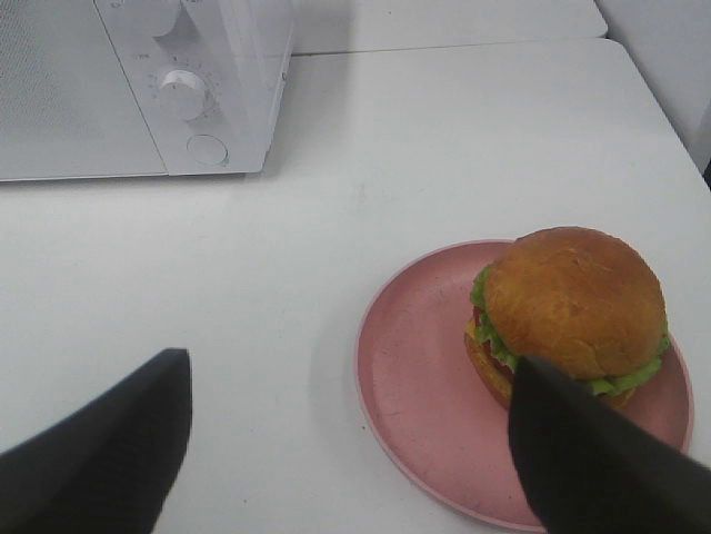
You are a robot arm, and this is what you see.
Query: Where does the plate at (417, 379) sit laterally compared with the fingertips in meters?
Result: Right: 0.047 metres.
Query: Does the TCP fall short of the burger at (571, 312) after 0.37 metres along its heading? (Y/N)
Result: N.
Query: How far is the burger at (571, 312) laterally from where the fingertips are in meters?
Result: Right: 0.122 metres.
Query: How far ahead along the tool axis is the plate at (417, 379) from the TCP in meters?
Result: 0.226 metres.
